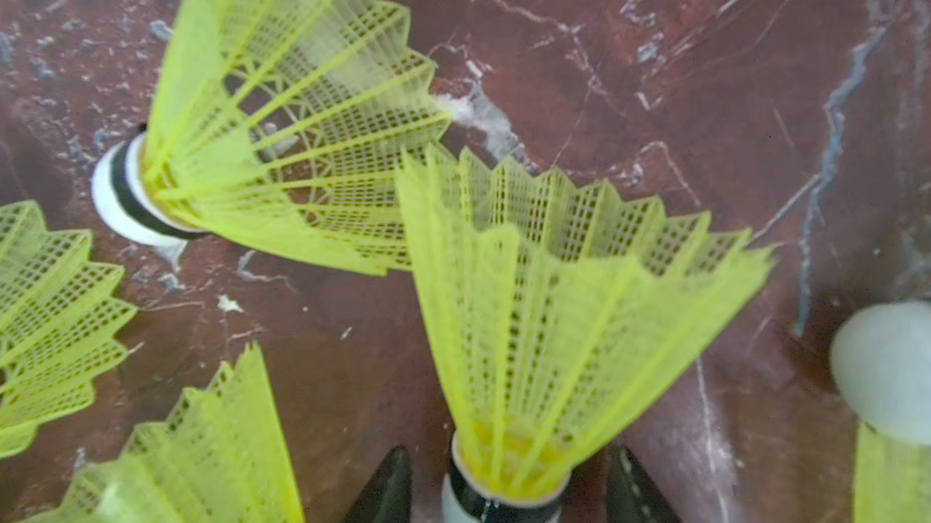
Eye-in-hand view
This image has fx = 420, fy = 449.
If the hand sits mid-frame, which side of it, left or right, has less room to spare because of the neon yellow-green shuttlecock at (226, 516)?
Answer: left
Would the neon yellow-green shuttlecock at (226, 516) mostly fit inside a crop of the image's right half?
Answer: no
